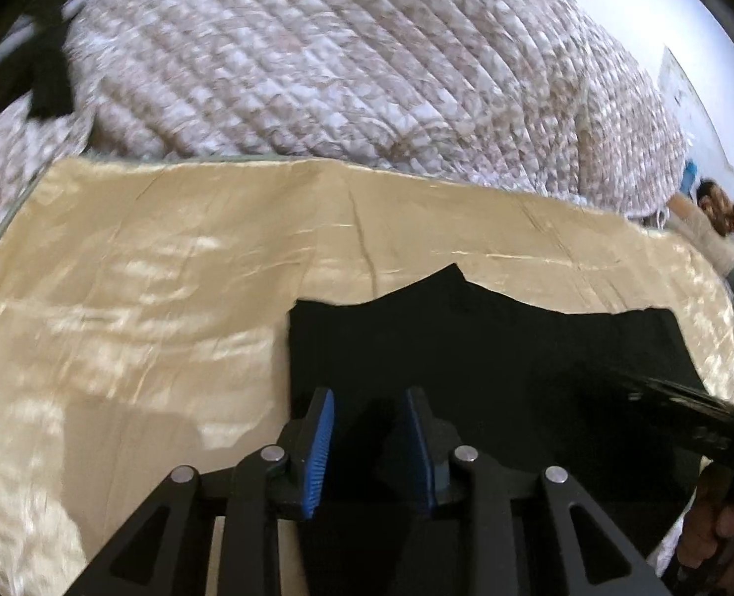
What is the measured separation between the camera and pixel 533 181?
491 mm

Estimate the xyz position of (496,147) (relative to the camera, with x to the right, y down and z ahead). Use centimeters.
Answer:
(21.4, -25.4, 43.2)

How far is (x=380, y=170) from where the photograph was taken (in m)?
0.372

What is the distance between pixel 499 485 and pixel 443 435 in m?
0.028

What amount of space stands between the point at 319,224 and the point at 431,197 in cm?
15.3

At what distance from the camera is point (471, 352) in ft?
0.540

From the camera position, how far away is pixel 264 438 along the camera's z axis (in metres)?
0.126

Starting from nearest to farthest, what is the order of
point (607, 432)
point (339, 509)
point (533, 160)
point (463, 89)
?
point (339, 509) → point (607, 432) → point (463, 89) → point (533, 160)

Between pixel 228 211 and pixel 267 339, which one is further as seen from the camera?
pixel 228 211

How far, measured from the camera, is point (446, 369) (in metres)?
0.155

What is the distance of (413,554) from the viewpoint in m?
0.088

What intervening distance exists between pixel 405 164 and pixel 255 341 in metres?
0.353

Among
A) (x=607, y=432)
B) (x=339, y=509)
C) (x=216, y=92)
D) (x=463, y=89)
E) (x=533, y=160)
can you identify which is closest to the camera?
(x=339, y=509)

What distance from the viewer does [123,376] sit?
0.132m

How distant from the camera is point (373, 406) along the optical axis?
0.133 meters

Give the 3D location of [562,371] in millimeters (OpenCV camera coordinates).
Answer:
(130, 47, 168)

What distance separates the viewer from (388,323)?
16.9cm

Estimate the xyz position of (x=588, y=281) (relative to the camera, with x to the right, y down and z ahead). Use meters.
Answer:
(0.252, -0.023, 0.280)

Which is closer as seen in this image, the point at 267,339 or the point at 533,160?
the point at 267,339

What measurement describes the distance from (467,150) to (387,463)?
457 millimetres

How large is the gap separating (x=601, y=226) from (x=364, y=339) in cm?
49.5

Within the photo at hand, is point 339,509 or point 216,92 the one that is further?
point 216,92

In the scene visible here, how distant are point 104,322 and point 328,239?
0.604 feet
